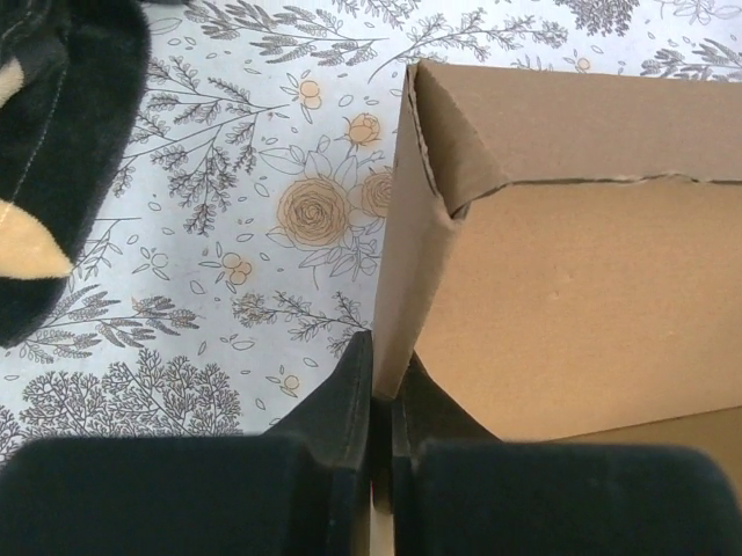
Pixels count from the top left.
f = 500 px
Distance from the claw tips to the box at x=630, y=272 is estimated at 3.8 inches.
